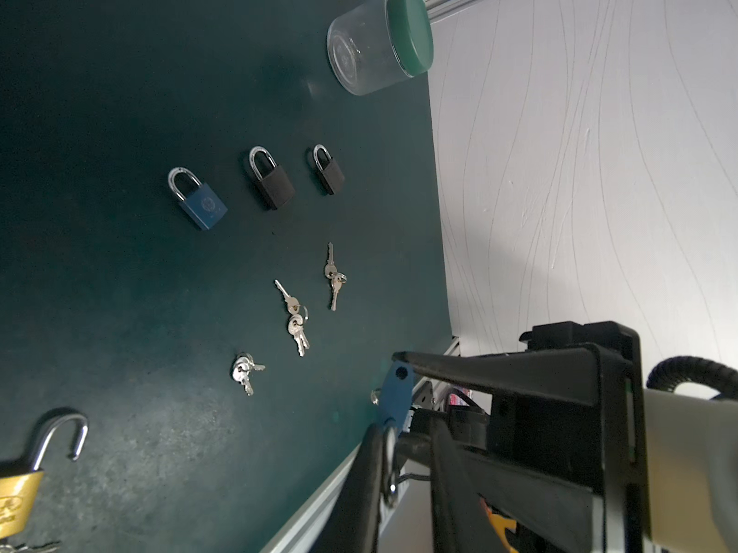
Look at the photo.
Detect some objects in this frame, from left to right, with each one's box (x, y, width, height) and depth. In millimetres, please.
- silver key: [232, 353, 33, 43]; 259 mm
- black padlock: [249, 146, 46, 63]; 288 mm
- silver key: [288, 314, 21, 43]; 310 mm
- black padlock: [313, 144, 32, 51]; 358 mm
- clear plastic jar: [327, 0, 106, 95]; 350 mm

